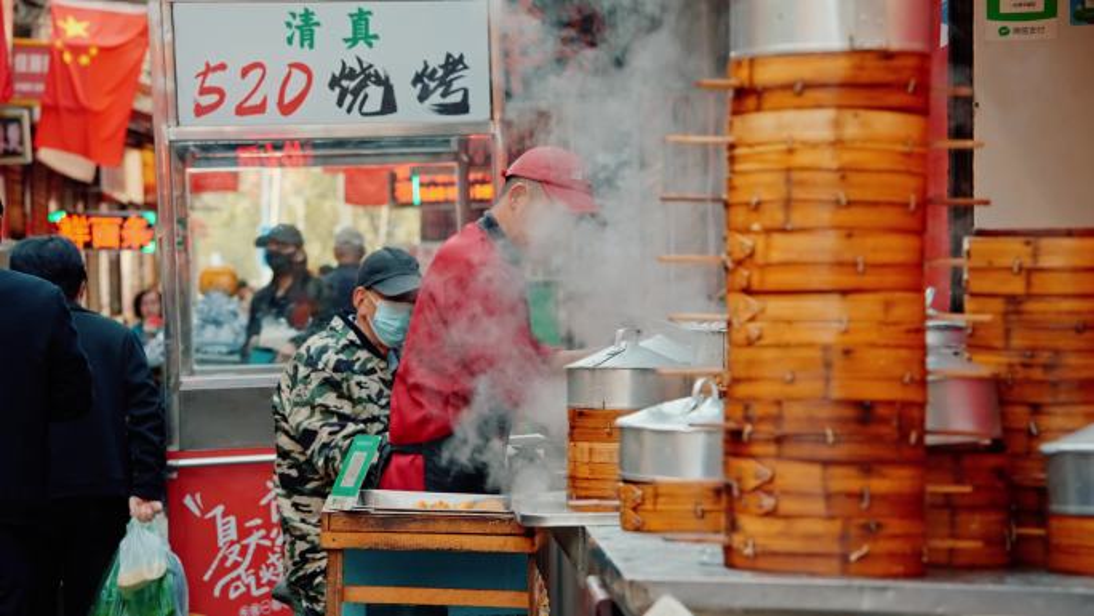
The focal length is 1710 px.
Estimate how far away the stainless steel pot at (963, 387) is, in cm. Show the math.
Opposite edges: (956, 316), (955, 444)
Actual size ~ 27.5 cm
Size in the image = sqrt((956 - 955)**2 + (444 - 316)**2) = 128 px
Depth = focal length * actual size / size in the image = 1710 * 27.5 / 128 = 367.4 cm
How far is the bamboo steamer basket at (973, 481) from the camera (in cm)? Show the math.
Opposite edges: (926, 478), (1009, 478)
Actual size ~ 17.9 cm
Size in the image = 1009 - 926 = 83 px
Depth = focal length * actual size / size in the image = 1710 * 17.9 / 83 = 368.8 cm
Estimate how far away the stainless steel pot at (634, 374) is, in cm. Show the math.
Opposite edges: (566, 379), (683, 379)
Actual size ~ 33.3 cm
Size in the image = 683 - 566 = 117 px
Depth = focal length * actual size / size in the image = 1710 * 33.3 / 117 = 486.7 cm
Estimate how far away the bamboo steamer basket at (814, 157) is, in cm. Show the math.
Opposite edges: (727, 157), (925, 160)
Actual size ~ 40.0 cm
Size in the image = sqrt((925 - 727)**2 + (160 - 157)**2) = 198 px
Depth = focal length * actual size / size in the image = 1710 * 40.0 / 198 = 345.5 cm
